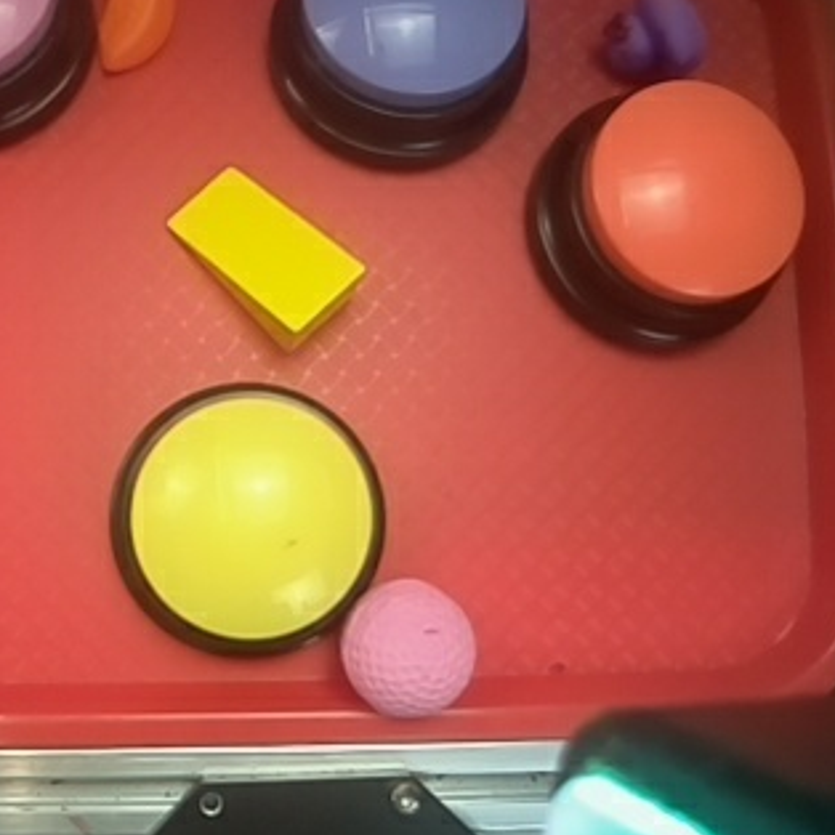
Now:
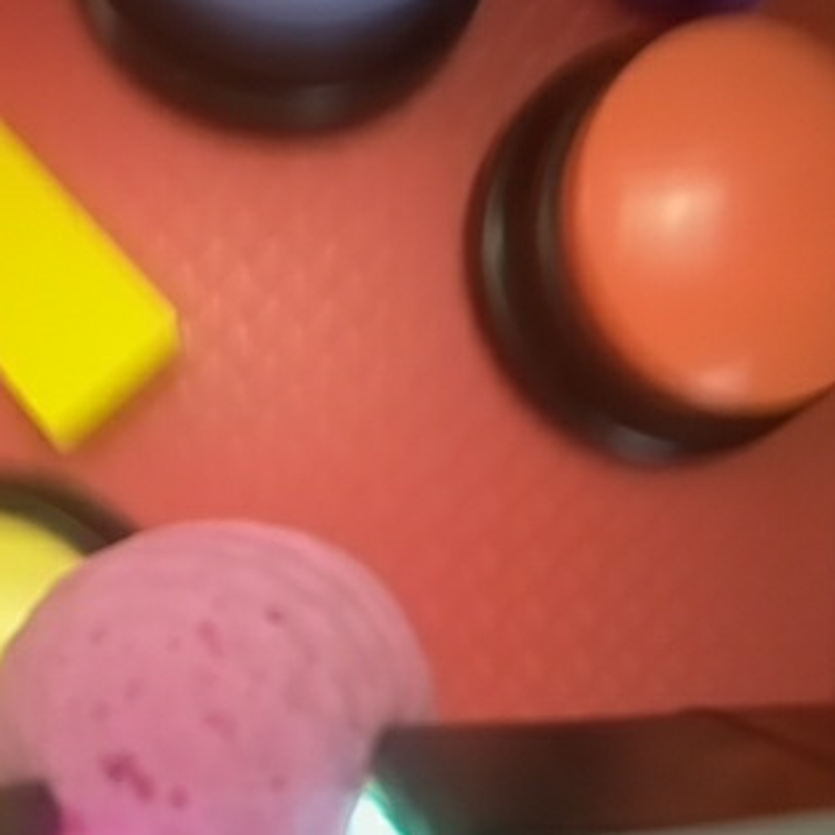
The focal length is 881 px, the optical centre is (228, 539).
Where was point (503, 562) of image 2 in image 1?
[569, 424]
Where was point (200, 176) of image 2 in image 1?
[361, 198]
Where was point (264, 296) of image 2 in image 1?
[405, 267]
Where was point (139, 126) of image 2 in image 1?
[321, 171]
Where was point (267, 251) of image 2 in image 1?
[405, 240]
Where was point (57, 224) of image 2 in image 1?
[281, 229]
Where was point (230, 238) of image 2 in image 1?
[381, 234]
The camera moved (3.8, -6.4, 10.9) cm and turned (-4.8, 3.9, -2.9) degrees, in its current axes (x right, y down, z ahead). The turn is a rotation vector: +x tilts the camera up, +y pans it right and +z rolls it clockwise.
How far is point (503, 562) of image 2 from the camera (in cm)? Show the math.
Match in image 1: (569, 424)
Lens distortion: small
Without the rotation = (569, 424) rotated by (4.8, -3.9, 2.9) degrees = (513, 367)
Parallax in y = 367 − 562 = -195 px
Pixels from centre = 367 − 539 = -172 px
Depth = (focal length × move down − pixels from centre × move ahead) ÷ parallax = (881 × (-6.4) − (-172) × 10.9) ÷ (-195) = (-5638.4 − (-1874.8)) ÷ (-195) = -3763.6 ÷ (-195) = 19.3 cm
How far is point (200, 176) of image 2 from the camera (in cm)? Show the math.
Match in image 1: (361, 198)
Lens distortion: small
Without the rotation = (361, 198) rotated by (4.8, -3.9, 2.9) degrees = (323, 120)
Parallax in x = 323 − 200 = 123 px
Pixels from centre = 323 − 228 = 95 px
Depth = (focal length × move right − pixels from centre × move ahead) ÷ parallax = (881 × 3.8 − 95 × 10.9) ÷ 123 = (3347.8 − 1035.5) ÷ 123 = 2312.3 ÷ 123 = 18.8 cm
